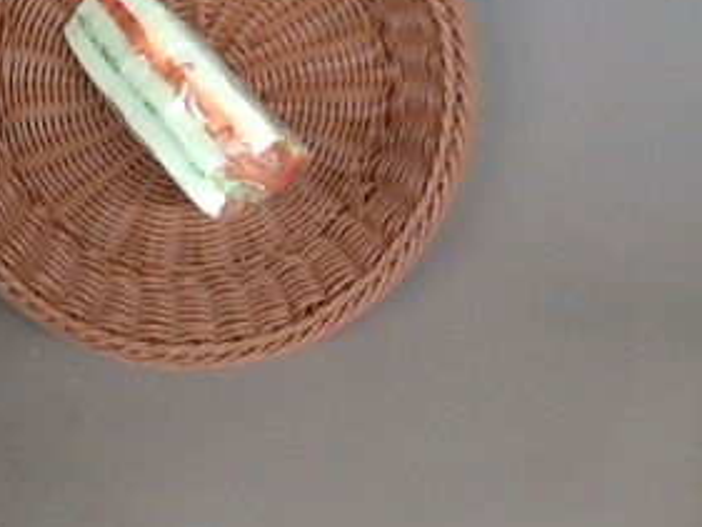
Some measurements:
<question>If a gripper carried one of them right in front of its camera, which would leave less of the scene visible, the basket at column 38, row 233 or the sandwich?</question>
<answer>the basket</answer>
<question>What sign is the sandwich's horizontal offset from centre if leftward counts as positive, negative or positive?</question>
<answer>positive</answer>
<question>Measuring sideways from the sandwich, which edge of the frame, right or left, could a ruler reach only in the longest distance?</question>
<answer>right</answer>
